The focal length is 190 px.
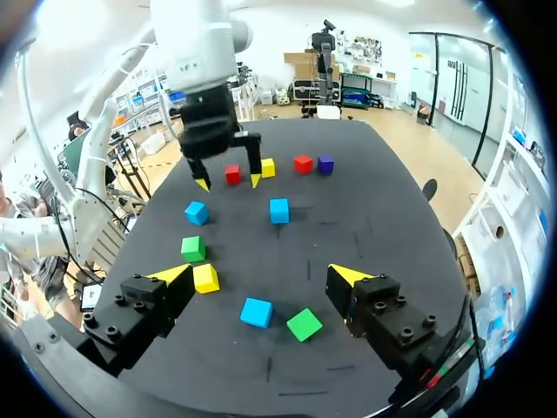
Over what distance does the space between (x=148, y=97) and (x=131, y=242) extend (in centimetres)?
517.5

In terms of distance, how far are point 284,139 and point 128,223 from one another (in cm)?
109.1

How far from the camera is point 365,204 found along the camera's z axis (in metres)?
0.324

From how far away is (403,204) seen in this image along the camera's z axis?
0.308m

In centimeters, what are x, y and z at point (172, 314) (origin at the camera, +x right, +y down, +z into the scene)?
(-4.6, 5.6, 7.0)

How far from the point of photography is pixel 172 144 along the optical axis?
2768 millimetres

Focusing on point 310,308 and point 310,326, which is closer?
point 310,326

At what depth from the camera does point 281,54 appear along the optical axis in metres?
3.115

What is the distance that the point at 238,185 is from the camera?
0.409 m

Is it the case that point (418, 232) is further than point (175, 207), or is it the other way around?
point (175, 207)

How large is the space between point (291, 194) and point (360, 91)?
14.351 ft

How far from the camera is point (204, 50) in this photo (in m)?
0.146

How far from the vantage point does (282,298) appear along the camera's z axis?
22.2cm

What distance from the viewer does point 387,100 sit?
131.06 inches

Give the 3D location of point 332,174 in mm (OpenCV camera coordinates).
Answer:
(152, -63, 400)

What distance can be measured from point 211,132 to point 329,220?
236 millimetres

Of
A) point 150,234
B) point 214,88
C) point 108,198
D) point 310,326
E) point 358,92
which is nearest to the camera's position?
point 310,326

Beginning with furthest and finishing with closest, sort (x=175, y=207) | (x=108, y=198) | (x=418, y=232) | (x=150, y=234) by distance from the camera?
1. (x=108, y=198)
2. (x=175, y=207)
3. (x=150, y=234)
4. (x=418, y=232)

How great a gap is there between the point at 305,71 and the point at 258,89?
1.172 m

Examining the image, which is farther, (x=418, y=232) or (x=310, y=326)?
(x=418, y=232)

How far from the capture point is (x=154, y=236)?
0.321 m

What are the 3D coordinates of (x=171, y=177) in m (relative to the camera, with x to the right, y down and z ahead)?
(-0.271, -0.071, 0.475)

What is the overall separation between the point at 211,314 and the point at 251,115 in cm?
316.4
